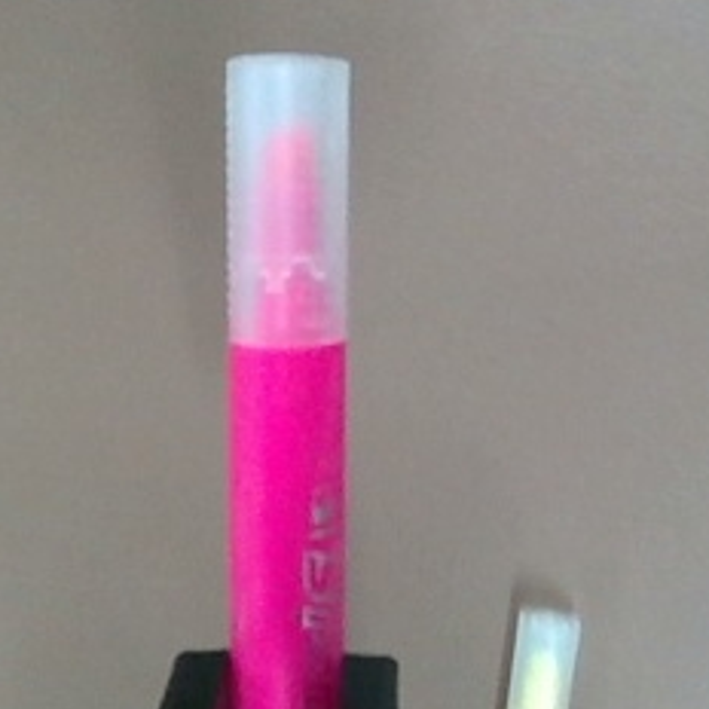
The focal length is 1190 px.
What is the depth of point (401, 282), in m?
0.294
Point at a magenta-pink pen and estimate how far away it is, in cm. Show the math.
Position in the image: (285, 96)
Opposite edges: (230, 542), (343, 542)
Size in pixels = 343 - 230 = 113 px
Actual size ≈ 1.4 cm
Distance from the camera = focal length · actual size / size in pixels = 1190 · 1.4 / 113 = 14.7 cm
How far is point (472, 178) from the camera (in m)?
0.289
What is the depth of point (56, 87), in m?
0.299
